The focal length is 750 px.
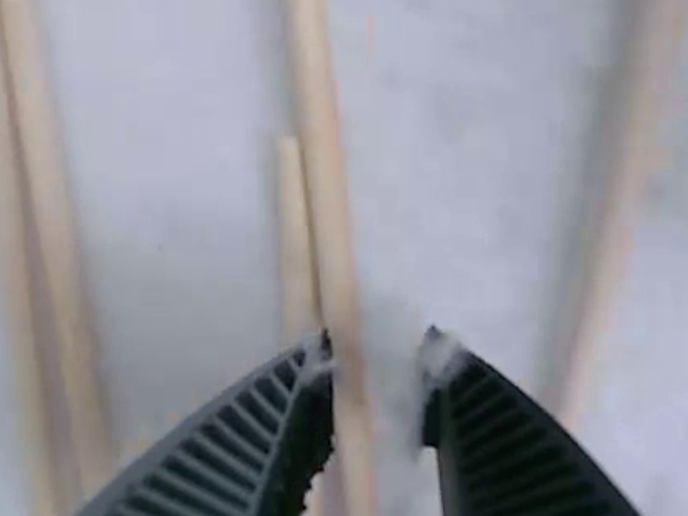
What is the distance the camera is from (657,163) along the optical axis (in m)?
0.118

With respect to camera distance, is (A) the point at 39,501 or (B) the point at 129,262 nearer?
(B) the point at 129,262

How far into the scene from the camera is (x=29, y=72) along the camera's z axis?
0.120m

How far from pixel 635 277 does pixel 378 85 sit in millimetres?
54

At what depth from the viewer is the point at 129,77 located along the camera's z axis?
0.390 feet

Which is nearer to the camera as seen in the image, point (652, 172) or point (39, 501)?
point (652, 172)

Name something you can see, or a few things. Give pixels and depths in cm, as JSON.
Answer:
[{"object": "worktop", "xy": [477, 127], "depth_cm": 11.8}]

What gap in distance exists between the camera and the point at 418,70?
11.5 centimetres

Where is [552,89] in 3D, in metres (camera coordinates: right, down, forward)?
(0.032, -0.026, 0.114)

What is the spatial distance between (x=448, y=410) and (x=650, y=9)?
0.218 feet

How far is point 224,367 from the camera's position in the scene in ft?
0.449

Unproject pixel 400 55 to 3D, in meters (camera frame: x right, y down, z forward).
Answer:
(0.009, -0.031, 0.114)

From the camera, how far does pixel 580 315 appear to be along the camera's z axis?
12.9cm

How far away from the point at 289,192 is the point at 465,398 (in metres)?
0.043

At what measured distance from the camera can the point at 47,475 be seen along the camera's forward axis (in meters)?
0.150

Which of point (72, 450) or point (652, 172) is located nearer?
point (652, 172)

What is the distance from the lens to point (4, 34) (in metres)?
0.118

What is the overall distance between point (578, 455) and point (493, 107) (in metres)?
0.053
